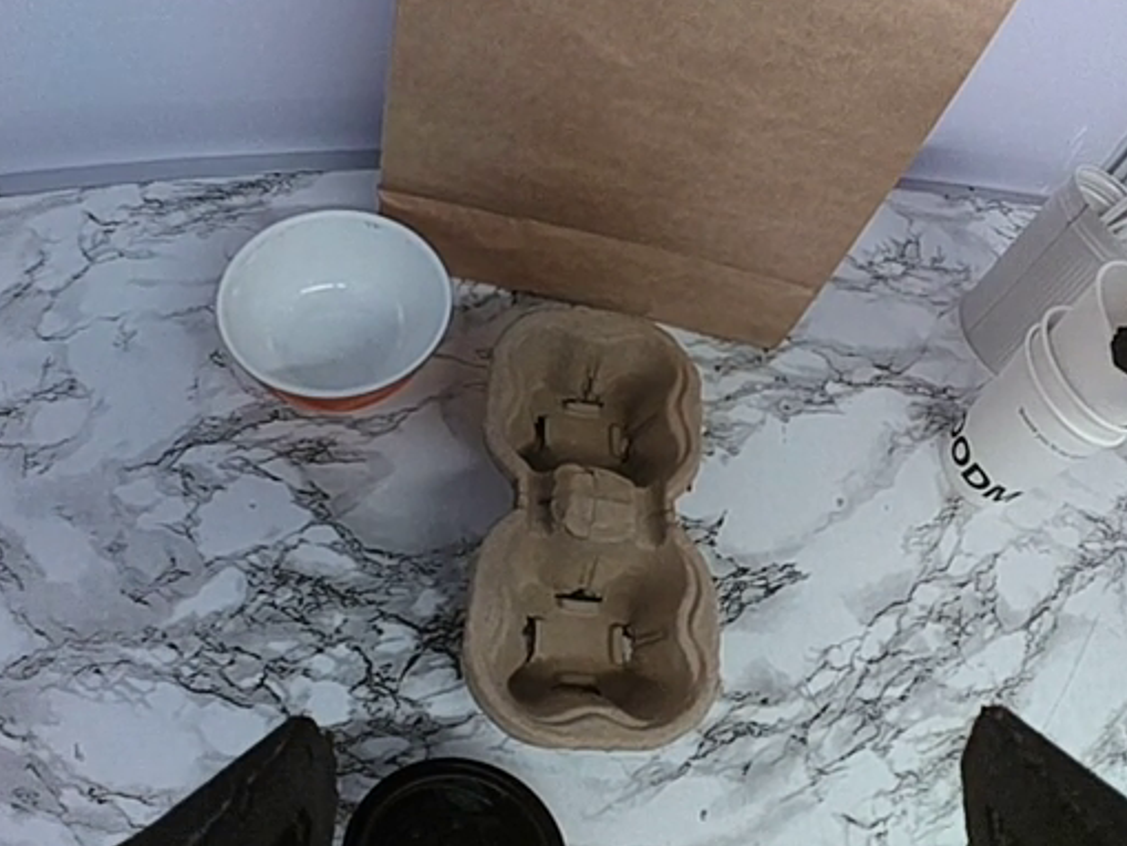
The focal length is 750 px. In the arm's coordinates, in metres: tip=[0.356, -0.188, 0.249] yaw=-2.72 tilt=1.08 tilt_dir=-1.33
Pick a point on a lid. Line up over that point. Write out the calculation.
Lid: at (446, 824)
Where the gripper would land: (485, 811)
Error right in the picture: about -0.015 m
Error up in the picture: about -0.007 m
Picture right, in the arm's axes = (cos(yaw), sin(yaw)) = (cos(-2.72), sin(-2.72)) = (-0.912, -0.409)
Picture up, in the arm's axes = (-sin(yaw), cos(yaw)) = (0.409, -0.912)
Move = error right * picture right + error up * picture up = -0.015 * (-0.912, -0.409) + (-0.007) * (0.409, -0.912) = (0.011, 0.013) m
New position = tip + move = (0.356, -0.188) + (0.011, 0.013) = (0.367, -0.175) m
Length of the move = sqrt(0.011^2 + 0.013^2) = 0.017 m
Lined up before moving (within 0.02 m)? 0.017 < 0.02, so yes
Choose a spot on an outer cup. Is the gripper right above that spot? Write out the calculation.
Outer cup: at (1012, 444)
Where the gripper would land: (485, 811)
Error right in the picture: about 0.296 m
Error up in the picture: about 0.197 m
Picture right, in the arm's axes = (cos(yaw), sin(yaw)) = (cos(-2.72), sin(-2.72)) = (-0.912, -0.409)
Picture up, in the arm's axes = (-sin(yaw), cos(yaw)) = (0.409, -0.912)
Move = error right * picture right + error up * picture up = 0.296 * (-0.912, -0.409) + 0.197 * (0.409, -0.912) = (-0.189, -0.301) m
New position = tip + move = (0.356, -0.188) + (-0.189, -0.301) = (0.167, -0.489) m
Length of the move = sqrt((-0.189)^2 + (-0.301)^2) = 0.355 m
Lined up (within 0.02 m)? 0.355 >= 0.02, so no
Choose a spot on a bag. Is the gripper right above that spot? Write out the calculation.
Bag: at (683, 45)
Where the gripper would land: (485, 811)
Error right in the picture: about 0.035 m
Error up in the picture: about 0.279 m
Picture right, in the arm's axes = (cos(yaw), sin(yaw)) = (cos(-2.72), sin(-2.72)) = (-0.912, -0.409)
Picture up, in the arm's axes = (-sin(yaw), cos(yaw)) = (0.409, -0.912)
Move = error right * picture right + error up * picture up = 0.035 * (-0.912, -0.409) + 0.279 * (0.409, -0.912) = (0.082, -0.269) m
New position = tip + move = (0.356, -0.188) + (0.082, -0.269) = (0.438, -0.457) m
Length of the move = sqrt(0.082^2 + (-0.269)^2) = 0.281 m
Lined up (within 0.02 m)? 0.281 >= 0.02, so no
